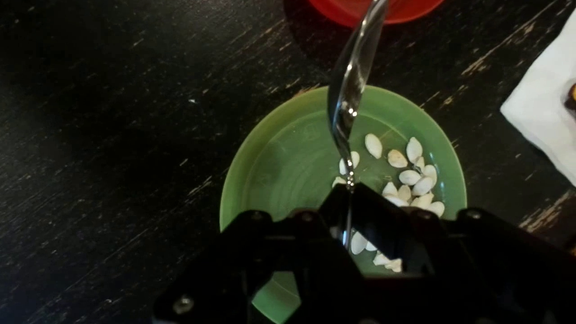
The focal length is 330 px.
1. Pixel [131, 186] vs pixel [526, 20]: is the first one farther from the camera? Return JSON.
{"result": false}
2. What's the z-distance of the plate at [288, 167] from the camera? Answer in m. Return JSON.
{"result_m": 0.247}
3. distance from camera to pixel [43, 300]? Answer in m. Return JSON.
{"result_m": 0.226}
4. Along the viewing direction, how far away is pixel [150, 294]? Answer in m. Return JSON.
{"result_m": 0.239}
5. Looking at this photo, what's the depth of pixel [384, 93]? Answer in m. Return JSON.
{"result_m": 0.243}
